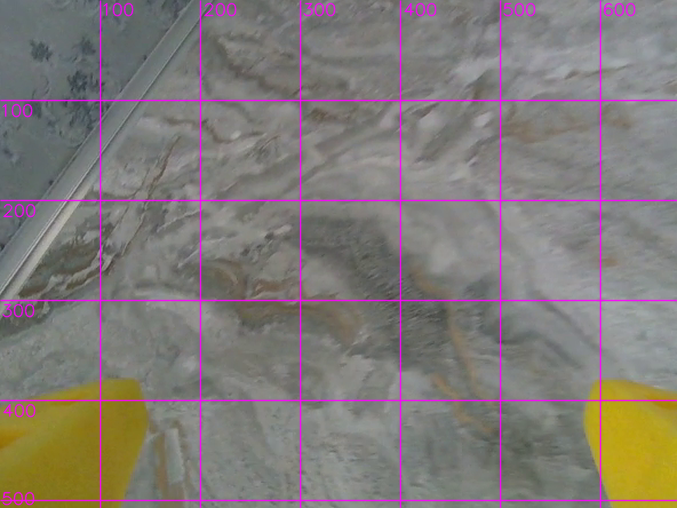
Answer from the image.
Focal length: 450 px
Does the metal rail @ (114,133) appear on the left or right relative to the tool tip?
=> Left for the metal rail @ (114,133).
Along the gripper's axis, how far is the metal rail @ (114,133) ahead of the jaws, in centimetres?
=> Around 16.8 centimetres to go.
